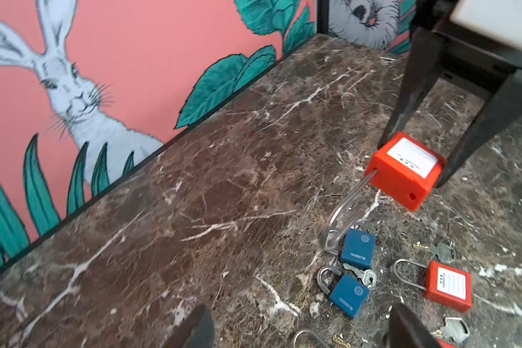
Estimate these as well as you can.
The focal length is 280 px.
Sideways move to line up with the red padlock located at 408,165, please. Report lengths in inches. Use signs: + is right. +2.8
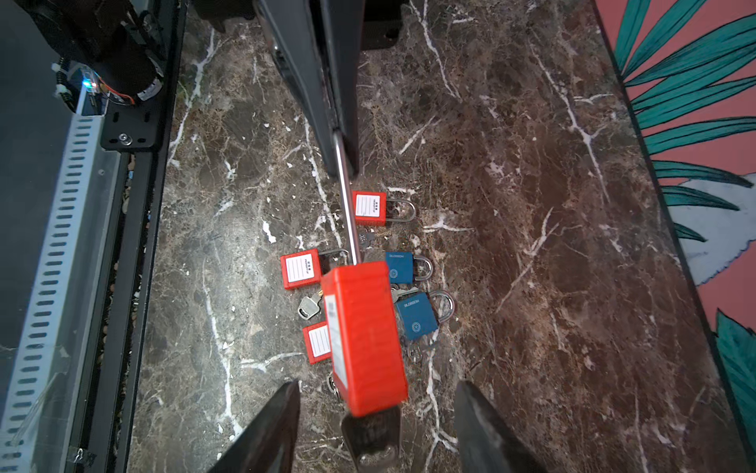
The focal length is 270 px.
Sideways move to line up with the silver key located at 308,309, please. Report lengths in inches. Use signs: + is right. -3.1
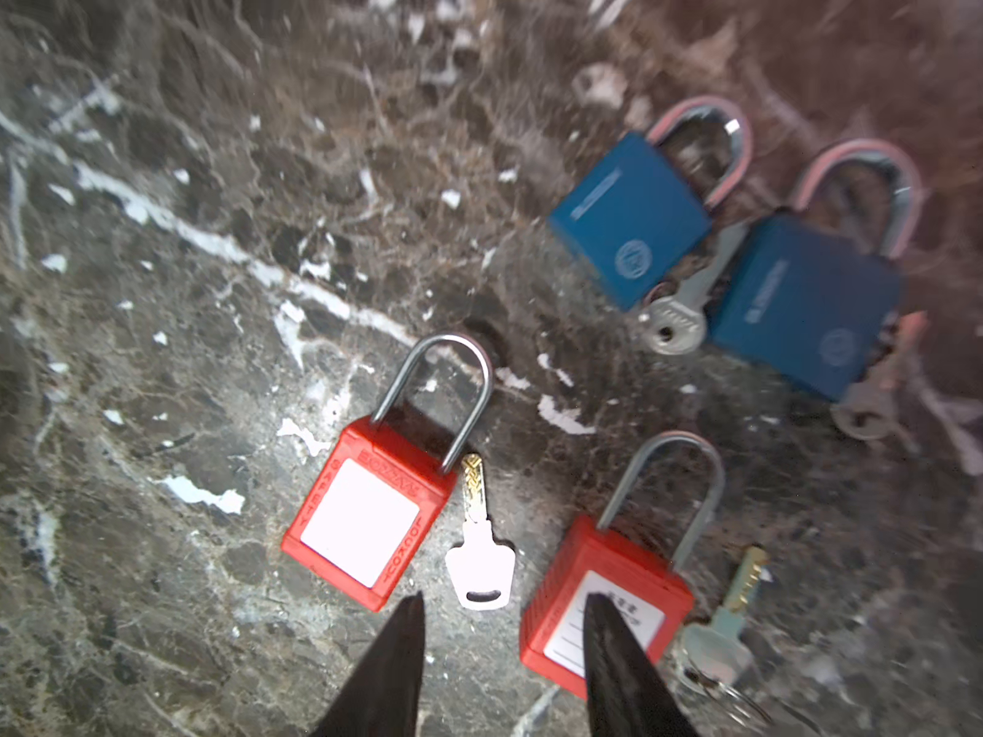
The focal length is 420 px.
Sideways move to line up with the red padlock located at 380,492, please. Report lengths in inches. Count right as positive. -1.4
